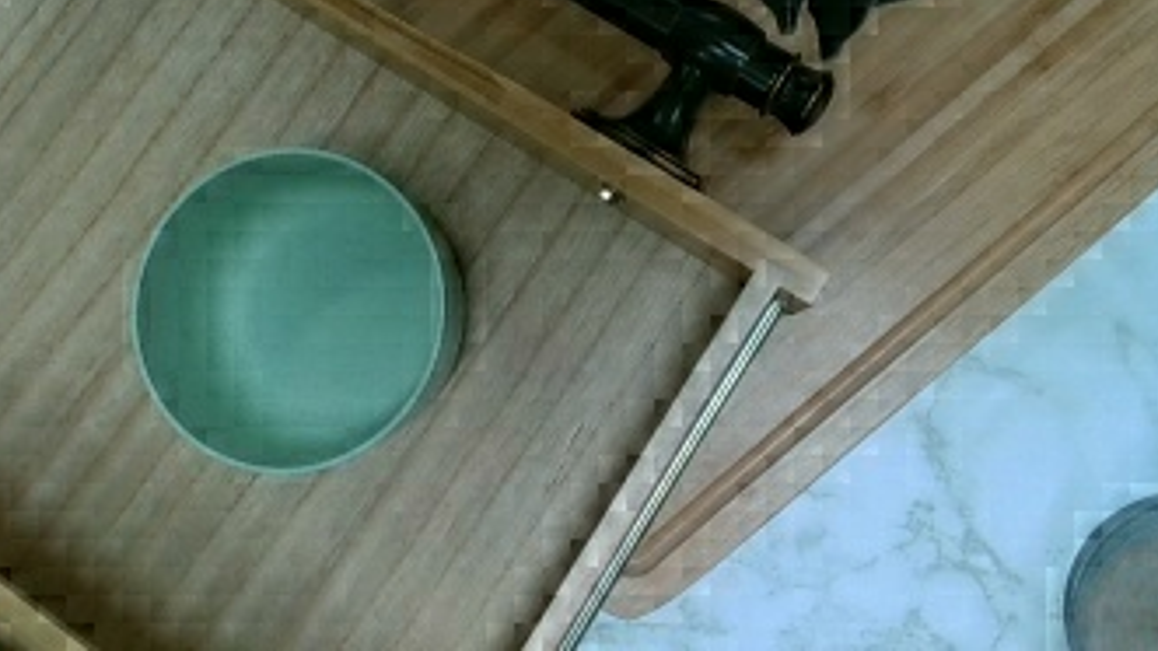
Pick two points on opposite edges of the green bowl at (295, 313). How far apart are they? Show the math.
Actual size: about 11.6 cm
Edge pixels: (204, 179), (377, 438)
Apparent size = sqrt((377 - 204)^2 + (438 - 179)^2) = 311 px
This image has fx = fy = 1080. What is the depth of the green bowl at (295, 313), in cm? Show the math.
Depth = focal length * actual size / apparent size = 1080 * 11.6 / 311 = 40.3 cm
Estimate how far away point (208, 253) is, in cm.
41.1
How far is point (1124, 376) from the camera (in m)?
0.410
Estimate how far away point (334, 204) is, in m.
0.427
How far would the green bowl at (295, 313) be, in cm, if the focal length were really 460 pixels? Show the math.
Depth = focal length * actual size / apparent size = 460 * 11.6 / 311 = 17.2 cm
